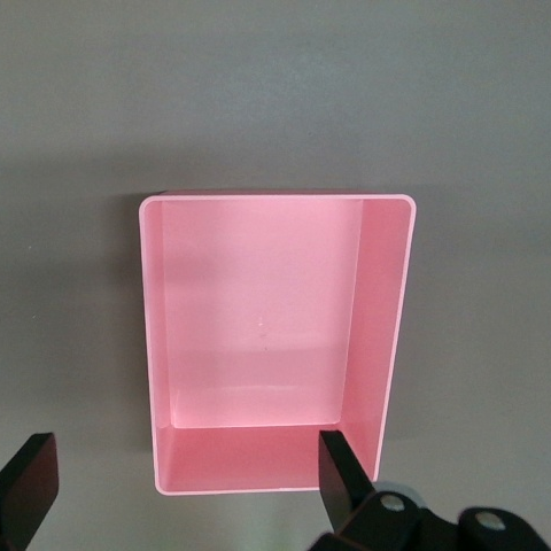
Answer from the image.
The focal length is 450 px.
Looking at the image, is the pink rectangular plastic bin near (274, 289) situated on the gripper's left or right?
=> right
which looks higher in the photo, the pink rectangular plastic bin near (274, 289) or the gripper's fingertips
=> the pink rectangular plastic bin near (274, 289)
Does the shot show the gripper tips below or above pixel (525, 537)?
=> above
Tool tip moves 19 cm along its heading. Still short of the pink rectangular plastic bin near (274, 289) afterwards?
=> yep
